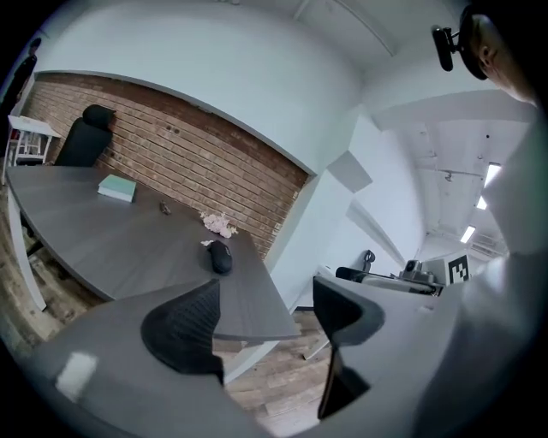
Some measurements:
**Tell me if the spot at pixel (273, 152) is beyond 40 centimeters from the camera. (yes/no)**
Yes

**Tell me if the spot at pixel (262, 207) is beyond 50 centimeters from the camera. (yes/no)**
Yes

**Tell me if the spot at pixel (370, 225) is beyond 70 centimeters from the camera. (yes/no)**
Yes

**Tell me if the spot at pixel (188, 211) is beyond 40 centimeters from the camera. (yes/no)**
Yes

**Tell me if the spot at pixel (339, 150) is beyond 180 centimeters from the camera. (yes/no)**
No

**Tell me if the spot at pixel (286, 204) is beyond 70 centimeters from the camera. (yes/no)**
Yes

